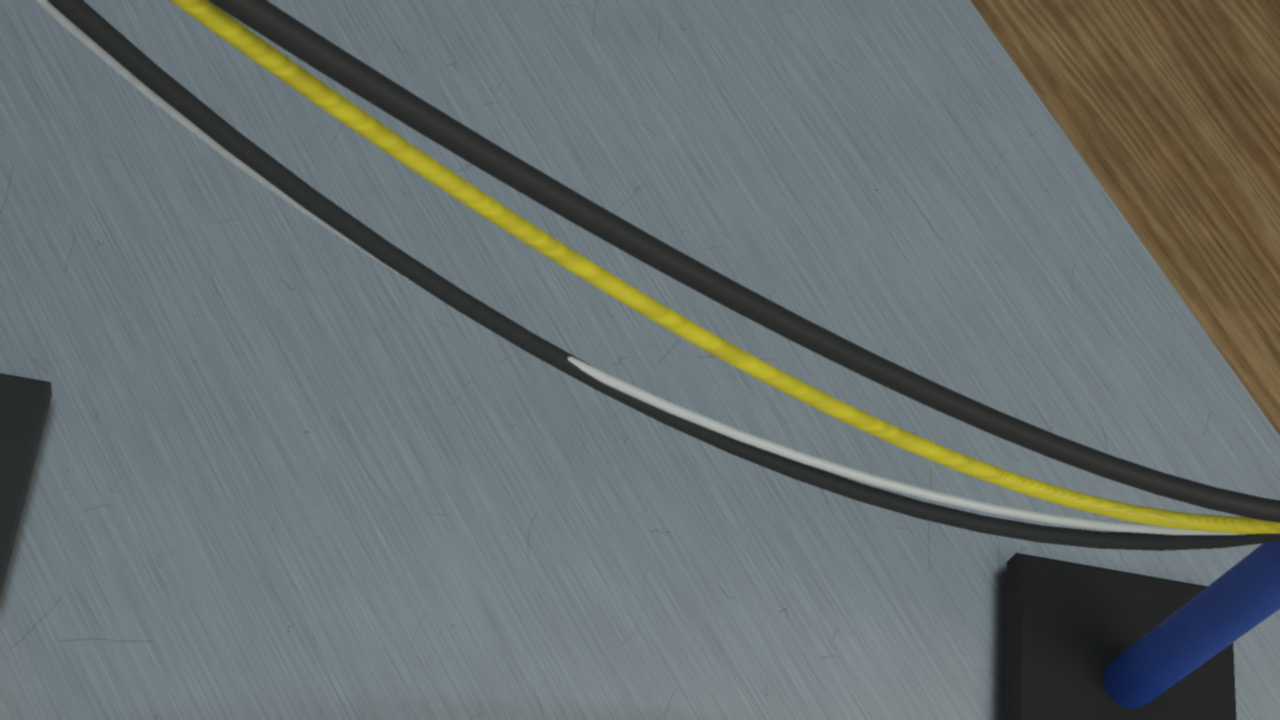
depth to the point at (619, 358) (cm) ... 86.4
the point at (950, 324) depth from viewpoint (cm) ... 90.5
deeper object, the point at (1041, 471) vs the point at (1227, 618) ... point at (1041, 471)
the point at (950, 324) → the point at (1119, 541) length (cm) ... 21.5
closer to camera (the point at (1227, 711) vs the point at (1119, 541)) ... point at (1119, 541)
